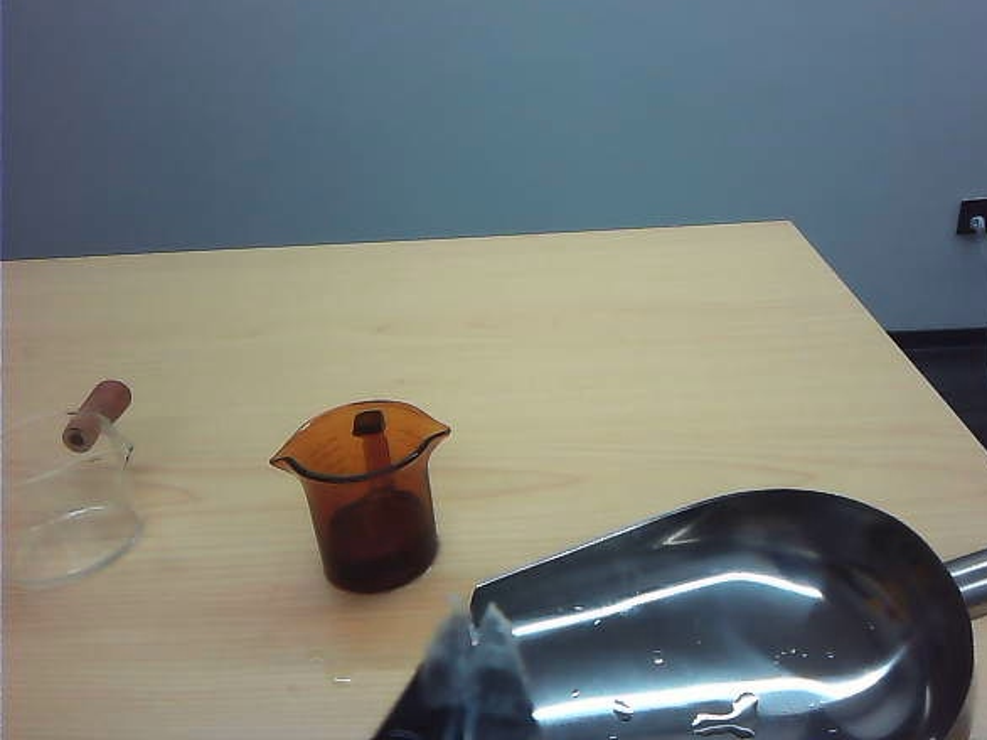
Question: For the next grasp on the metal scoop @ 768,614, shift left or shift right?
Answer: For the metal scoop @ 768,614, it's right.

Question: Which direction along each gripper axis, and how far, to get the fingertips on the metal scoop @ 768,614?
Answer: It's 87 millimetres right, 154 millimetres down and 126 millimetres forward in the gripper's frame.

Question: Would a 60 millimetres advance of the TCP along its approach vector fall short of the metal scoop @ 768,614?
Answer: yes

